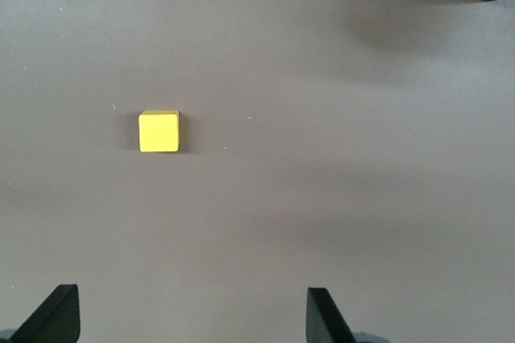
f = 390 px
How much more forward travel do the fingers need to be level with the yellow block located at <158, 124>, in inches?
13.7 inches
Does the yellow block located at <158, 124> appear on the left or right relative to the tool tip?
Left
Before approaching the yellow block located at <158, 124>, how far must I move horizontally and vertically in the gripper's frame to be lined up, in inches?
2.7 inches left, then 2.4 inches up
